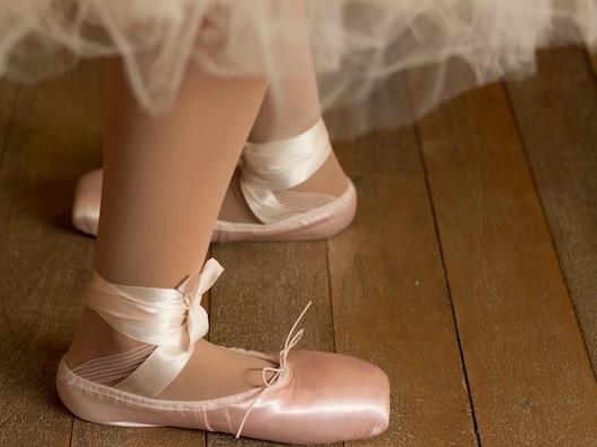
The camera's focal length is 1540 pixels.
Prompt: If you measured the pink pointe shoe at <249, 412> with a tape, what would you get along its longest side? Use cm. Return JSON.
Response: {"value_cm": 23.5}

